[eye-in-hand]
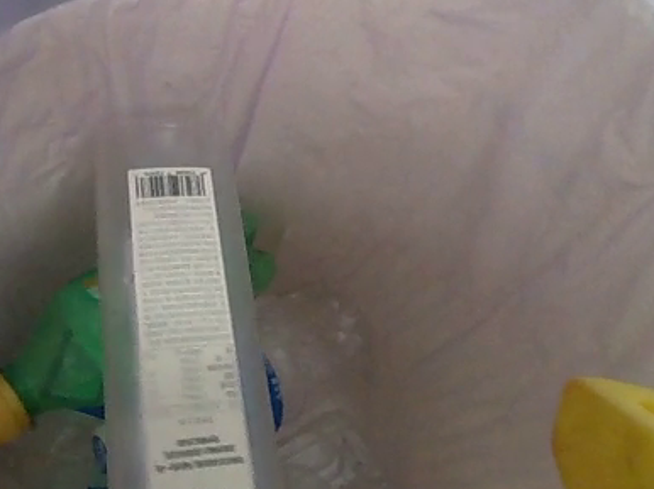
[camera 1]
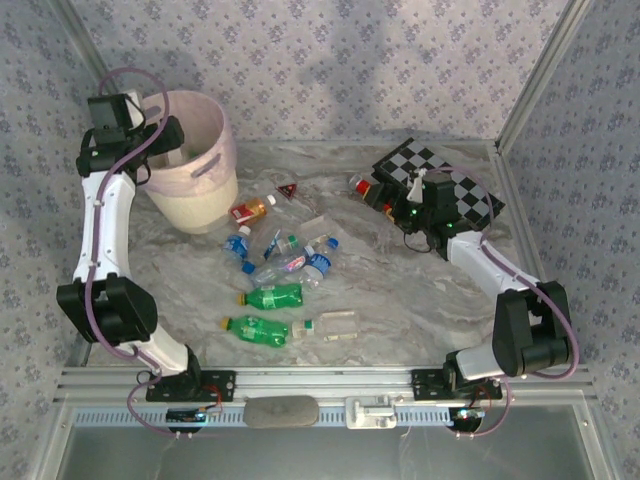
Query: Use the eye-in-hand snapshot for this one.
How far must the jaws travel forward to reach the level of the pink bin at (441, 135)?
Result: 17.6 cm.
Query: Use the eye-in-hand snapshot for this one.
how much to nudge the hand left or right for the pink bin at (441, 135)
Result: Right by 8.1 cm.
